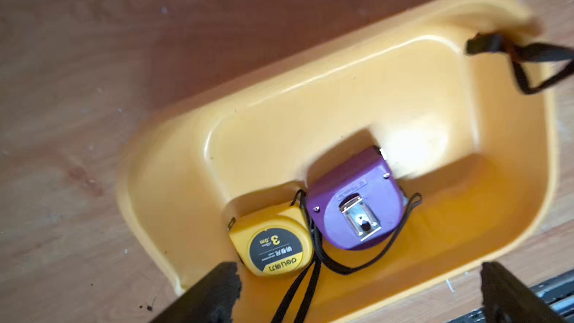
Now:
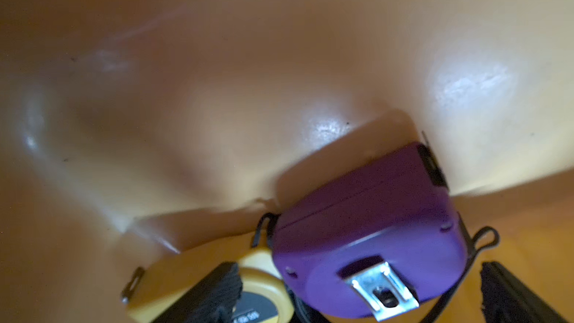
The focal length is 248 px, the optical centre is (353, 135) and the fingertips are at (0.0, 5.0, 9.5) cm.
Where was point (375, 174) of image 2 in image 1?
[355, 160]
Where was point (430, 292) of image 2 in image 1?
[386, 227]
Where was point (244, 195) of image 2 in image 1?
[290, 178]
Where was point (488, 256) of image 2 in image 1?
[418, 211]
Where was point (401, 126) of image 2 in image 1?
[367, 138]
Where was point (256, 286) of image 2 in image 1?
[292, 228]
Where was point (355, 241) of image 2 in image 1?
[346, 183]
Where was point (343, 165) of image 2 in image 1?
[340, 159]
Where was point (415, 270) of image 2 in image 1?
[378, 209]
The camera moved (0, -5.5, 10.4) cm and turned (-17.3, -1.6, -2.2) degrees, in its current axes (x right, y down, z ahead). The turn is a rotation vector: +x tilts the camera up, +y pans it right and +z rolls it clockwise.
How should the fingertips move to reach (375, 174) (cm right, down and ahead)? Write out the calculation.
Same point in image 1: (355, 160)
Lens distortion: small
Without the rotation = (355, 160) rotated by (17.3, 1.6, 2.2) degrees = (363, 85)
Parallax in y = 85 − 174 = -89 px
Pixels from centre = 85 − 135 = -50 px
Depth = (focal length × move down − pixels from centre × move ahead) ÷ parallax = (248 × (-5.5) − (-50) × 10.4) ÷ (-89) = (-1364 − (-520)) ÷ (-89) = -844 ÷ (-89) = 9.5 cm
Right of the camera = (x − centre x) × depth ÷ focal length = (375 − 353) × 9.5 ÷ 248 = 0.8 cm
Down from the camera = (y − centre y) × depth ÷ focal length = (174 − 135) × 9.5 ÷ 248 = 1.5 cm
From the fingertips = (right, down, depth) − fingertips = (0.8, 1.5, 9.5) − (0.0, 5.0, 9.5) = (0.8, -3.5, 0.0) cm
Would the fingertips close on that exact spot? no
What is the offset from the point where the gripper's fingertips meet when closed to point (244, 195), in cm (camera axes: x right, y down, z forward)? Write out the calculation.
Same point in image 1: (290, 178)
Lens distortion: small
Without the rotation = (290, 178) rotated by (17.3, 1.6, 2.2) degrees = (298, 100)
Parallax in y = 100 − 195 = -95 px
Pixels from centre = 100 − 135 = -35 px
Depth = (focal length × move down − pixels from centre × move ahead) ÷ parallax = (248 × (-5.5) − (-35) × 10.4) ÷ (-95) = (-1364 − (-364)) ÷ (-95) = -1000 ÷ (-95) = 10.5 cm
Right of the camera = (x − centre x) × depth ÷ focal length = (244 − 353) × 10.5 ÷ 248 = -4.6 cm
Down from the camera = (y − centre y) × depth ÷ focal length = (195 − 135) × 10.5 ÷ 248 = 2.5 cm
From the fingertips = (right, down, depth) − fingertips = (-4.6, 2.5, 10.5) − (0.0, 5.0, 9.5) = (-4.6, -2.5, 1.0) cm
Would the fingertips close on that exact spot? no
